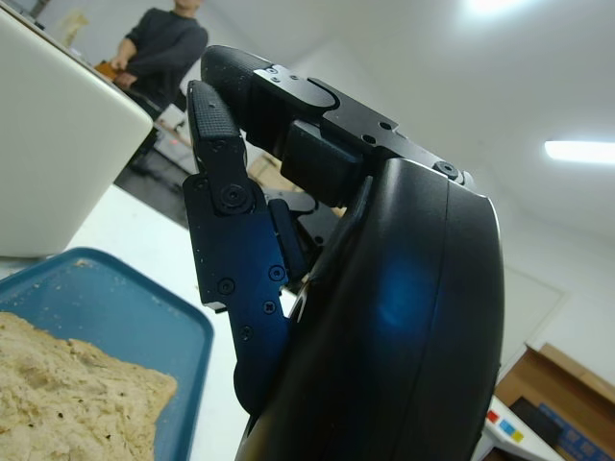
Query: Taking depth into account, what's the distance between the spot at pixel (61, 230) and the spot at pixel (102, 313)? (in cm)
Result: ~8.5 cm
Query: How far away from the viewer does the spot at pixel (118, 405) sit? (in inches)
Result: ~7.1 in
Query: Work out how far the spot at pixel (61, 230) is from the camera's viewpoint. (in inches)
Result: ~10.3 in
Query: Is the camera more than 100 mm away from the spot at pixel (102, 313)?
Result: Yes
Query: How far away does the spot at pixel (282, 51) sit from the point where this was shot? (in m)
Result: ~2.970 m
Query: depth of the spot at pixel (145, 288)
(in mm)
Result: ~323 mm
